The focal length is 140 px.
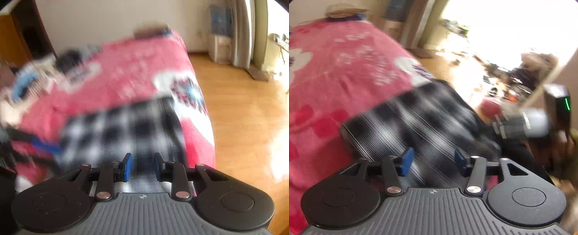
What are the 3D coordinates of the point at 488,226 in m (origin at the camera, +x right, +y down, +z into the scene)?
(0.020, 0.040, 0.035)

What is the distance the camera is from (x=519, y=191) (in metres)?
0.053

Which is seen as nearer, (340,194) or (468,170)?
(340,194)

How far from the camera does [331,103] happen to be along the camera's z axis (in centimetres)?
20.1

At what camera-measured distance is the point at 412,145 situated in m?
0.193

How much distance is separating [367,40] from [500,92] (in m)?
1.724

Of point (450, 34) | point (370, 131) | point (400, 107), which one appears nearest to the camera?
point (370, 131)

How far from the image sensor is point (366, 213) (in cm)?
4.1

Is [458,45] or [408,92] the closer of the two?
[408,92]

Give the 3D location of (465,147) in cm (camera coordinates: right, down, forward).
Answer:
(5.4, 4.7, 22.2)

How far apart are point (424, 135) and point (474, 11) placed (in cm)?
235.9

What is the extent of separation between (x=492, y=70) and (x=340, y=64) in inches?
74.22

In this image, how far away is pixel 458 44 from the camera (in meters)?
2.025

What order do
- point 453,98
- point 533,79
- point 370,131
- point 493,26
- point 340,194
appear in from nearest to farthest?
point 340,194 → point 370,131 → point 453,98 → point 533,79 → point 493,26

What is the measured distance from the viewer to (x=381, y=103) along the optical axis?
0.711ft

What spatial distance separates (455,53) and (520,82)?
4.125ft

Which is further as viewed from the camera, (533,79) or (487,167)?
(533,79)

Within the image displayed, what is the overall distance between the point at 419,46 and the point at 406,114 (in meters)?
1.756

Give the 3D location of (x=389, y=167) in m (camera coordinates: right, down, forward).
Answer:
(-0.029, 0.032, 0.085)

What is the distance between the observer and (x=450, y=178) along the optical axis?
0.178 m

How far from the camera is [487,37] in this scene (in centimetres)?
226.1

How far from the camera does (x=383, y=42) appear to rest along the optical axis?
0.410 metres

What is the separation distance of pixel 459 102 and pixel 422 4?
142.4cm
